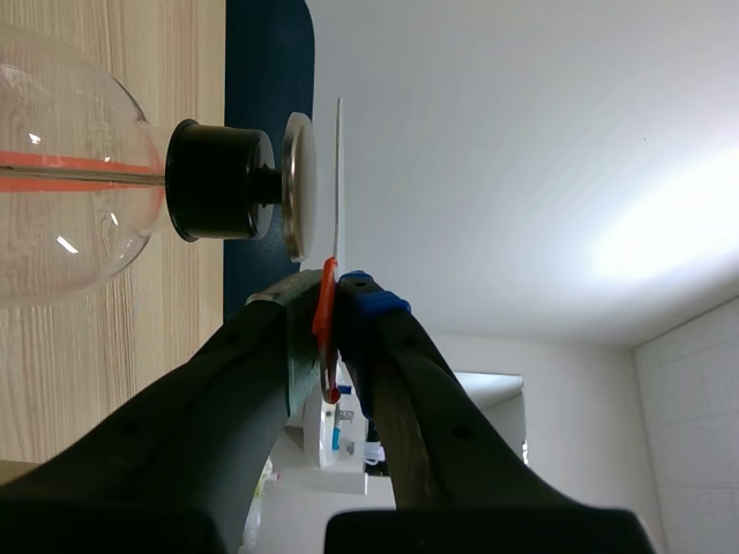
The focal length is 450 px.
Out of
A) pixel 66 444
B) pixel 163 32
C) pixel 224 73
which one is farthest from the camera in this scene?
pixel 224 73

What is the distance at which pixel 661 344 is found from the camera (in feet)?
6.994

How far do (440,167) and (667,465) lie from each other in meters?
1.787

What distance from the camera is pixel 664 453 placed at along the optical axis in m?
2.040

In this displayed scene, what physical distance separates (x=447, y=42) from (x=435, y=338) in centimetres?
169.1

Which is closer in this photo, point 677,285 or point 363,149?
point 363,149

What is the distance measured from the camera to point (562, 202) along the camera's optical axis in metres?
1.346

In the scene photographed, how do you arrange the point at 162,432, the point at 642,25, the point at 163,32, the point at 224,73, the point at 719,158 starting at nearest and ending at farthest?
the point at 162,432 → the point at 163,32 → the point at 224,73 → the point at 642,25 → the point at 719,158

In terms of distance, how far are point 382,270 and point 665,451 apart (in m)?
1.551

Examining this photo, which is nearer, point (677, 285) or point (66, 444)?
point (66, 444)

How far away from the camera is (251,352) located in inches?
3.40

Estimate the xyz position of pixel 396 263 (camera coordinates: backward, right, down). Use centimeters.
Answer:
(-175.0, 8.0, -4.1)

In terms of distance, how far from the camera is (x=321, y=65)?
1.001 meters

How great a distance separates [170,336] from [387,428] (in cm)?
35.4

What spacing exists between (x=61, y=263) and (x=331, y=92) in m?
1.021

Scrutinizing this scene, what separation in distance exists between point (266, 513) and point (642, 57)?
2.211m

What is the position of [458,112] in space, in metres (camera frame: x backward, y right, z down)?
(-1.084, 0.200, -0.389)

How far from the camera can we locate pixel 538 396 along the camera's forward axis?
226.7 cm

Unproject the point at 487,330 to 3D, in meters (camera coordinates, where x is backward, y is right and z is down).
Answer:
(-2.279, 0.564, 0.284)

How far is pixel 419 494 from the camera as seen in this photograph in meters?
0.067

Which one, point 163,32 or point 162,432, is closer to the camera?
point 162,432

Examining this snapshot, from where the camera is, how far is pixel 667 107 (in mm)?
1019

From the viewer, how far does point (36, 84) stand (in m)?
0.129
